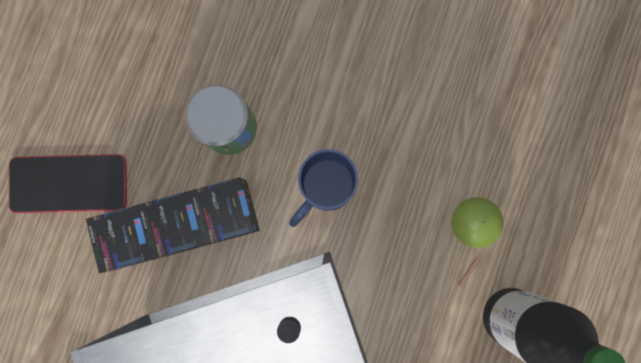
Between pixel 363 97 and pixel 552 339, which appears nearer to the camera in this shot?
pixel 552 339

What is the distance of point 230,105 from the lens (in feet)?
2.548

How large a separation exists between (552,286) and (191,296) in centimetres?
47.3

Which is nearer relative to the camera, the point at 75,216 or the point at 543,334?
the point at 543,334

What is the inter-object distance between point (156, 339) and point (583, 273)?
55.7cm

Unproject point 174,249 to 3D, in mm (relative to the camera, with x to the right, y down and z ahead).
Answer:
(-177, 83, 808)

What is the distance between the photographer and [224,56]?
892 millimetres

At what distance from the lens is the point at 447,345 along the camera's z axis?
2.836 ft

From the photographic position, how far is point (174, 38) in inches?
35.23

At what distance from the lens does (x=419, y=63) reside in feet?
2.914

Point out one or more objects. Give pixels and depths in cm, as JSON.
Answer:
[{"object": "can", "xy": [221, 119], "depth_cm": 77.6}]

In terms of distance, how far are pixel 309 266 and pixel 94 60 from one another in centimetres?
40.0

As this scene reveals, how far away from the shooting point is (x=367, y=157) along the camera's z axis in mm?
881

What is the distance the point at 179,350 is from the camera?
0.621 metres

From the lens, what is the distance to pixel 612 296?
34.07 inches

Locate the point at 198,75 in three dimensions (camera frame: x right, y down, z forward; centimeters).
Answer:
(-16.4, -14.3, 89.1)

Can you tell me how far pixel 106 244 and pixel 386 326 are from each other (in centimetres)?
37.0

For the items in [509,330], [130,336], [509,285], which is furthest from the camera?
[509,285]
